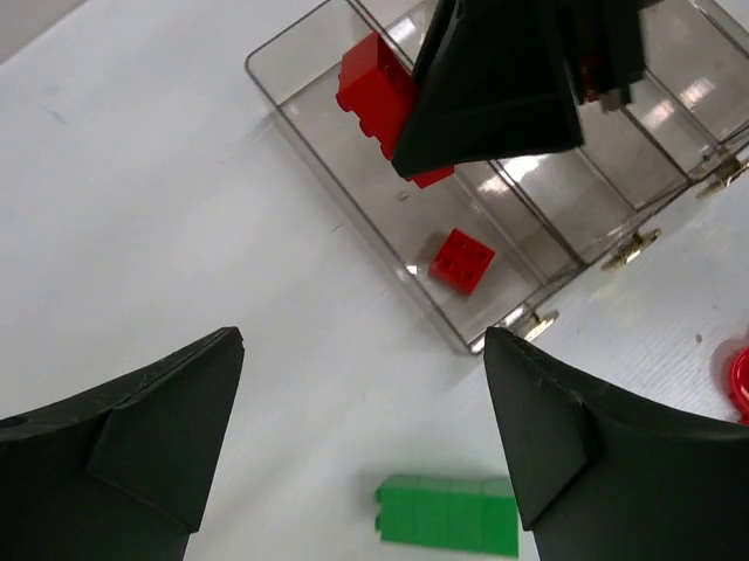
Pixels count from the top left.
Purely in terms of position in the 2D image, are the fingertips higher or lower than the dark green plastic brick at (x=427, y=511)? higher
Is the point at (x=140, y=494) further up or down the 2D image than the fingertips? down
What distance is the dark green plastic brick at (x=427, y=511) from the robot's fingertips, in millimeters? 158 mm
